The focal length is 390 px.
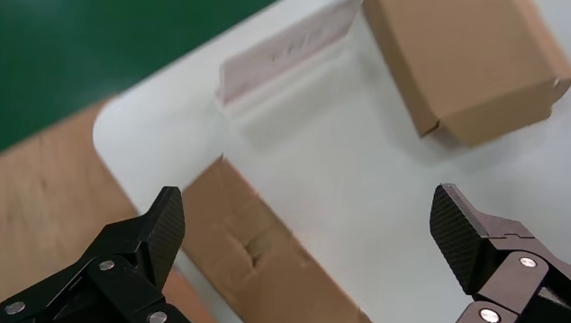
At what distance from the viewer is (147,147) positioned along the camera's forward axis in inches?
18.94

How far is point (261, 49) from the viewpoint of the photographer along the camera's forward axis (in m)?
0.43

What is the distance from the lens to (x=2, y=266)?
1.390 ft

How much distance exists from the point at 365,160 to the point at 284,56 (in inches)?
6.54

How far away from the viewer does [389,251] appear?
475mm

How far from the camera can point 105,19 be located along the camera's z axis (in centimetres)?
53.0

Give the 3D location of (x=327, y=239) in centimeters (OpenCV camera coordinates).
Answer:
(5.0, 9.5, 47.2)

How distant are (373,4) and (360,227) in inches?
12.04

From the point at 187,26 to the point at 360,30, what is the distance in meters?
0.24

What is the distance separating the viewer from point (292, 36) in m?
0.45

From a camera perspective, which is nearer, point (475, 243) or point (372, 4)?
point (475, 243)

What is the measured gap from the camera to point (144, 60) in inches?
20.38

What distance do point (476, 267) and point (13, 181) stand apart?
19.86 inches

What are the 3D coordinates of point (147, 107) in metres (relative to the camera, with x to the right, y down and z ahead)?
(-0.176, -0.068, 0.496)

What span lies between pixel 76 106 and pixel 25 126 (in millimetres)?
64

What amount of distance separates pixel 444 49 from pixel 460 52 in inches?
0.86

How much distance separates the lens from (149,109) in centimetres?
49.6

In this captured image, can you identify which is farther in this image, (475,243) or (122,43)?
(122,43)

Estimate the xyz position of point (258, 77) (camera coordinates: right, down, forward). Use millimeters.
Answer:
(-33, -103, 485)

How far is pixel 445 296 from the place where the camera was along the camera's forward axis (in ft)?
1.53
